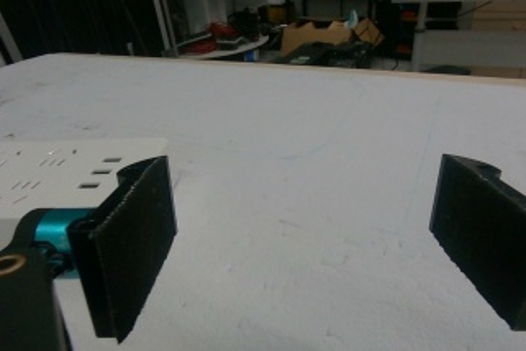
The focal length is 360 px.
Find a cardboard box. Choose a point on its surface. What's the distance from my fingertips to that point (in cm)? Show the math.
Where the fingertips would meet: pixel (302, 223), depth ≈ 11.2 cm
Cardboard box: pixel (310, 30), depth ≈ 234.4 cm
Ahead = object depth − fingertip depth = 234.4 − 11.2 = 223.2 cm
Right of the fingertips ≈ 23.1 cm
Down from the fingertips ≈ -111.3 cm
Straight-line distance = √(ahead² + right² + down²) = √(223.2² + 23.1² + (-111.3)²) = 250.5 cm
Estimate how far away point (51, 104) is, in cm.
40.9
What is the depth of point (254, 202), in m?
0.22
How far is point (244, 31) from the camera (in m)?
3.05
